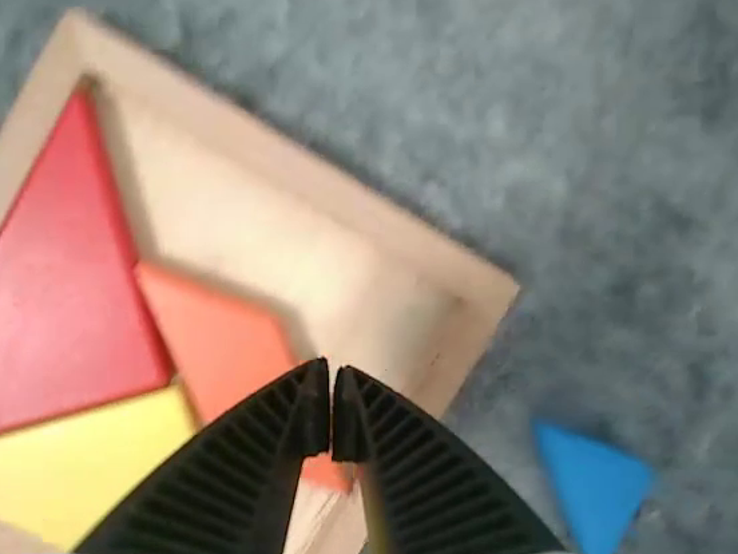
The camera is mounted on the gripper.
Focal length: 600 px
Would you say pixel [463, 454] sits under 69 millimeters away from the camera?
nope
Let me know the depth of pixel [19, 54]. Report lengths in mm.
143
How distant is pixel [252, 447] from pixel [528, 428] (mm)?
92
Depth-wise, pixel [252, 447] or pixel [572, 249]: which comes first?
pixel [252, 447]
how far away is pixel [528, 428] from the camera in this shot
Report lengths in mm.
164
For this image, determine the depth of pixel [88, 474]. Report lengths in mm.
147
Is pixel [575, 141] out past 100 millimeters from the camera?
yep
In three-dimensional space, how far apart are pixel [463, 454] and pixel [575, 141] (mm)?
92
